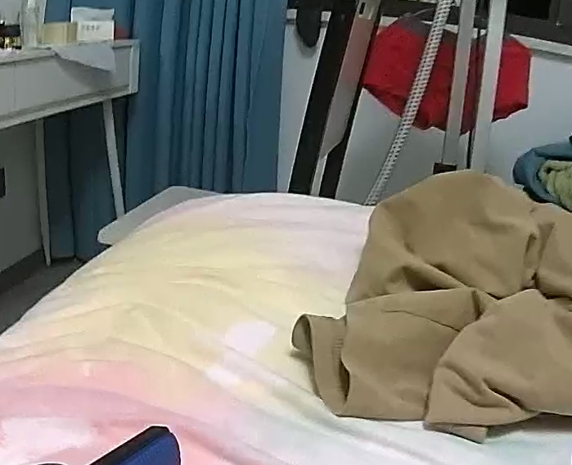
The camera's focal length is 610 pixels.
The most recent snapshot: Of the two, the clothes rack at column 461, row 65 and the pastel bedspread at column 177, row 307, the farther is the clothes rack.
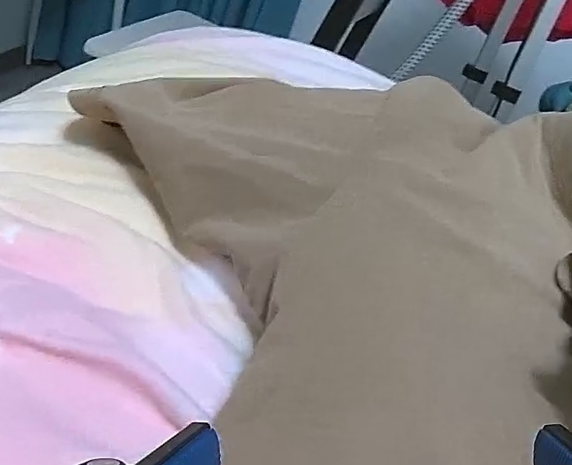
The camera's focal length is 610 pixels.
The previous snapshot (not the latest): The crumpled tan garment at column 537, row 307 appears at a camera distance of 0.39m.
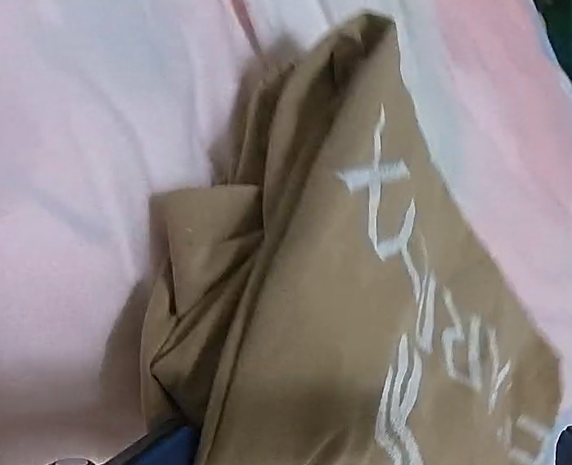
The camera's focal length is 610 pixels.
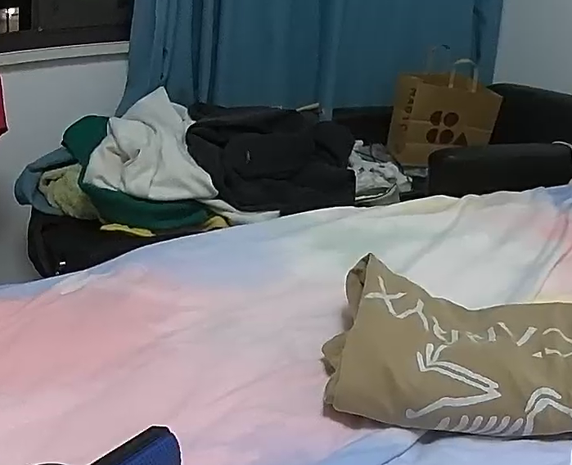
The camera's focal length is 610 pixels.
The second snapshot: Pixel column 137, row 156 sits 0.34m from the camera.
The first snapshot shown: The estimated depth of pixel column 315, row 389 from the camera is 0.40m.
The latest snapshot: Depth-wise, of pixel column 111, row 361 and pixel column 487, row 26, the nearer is pixel column 111, row 361.
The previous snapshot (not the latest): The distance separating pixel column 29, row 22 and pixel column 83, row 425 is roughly 0.14m.
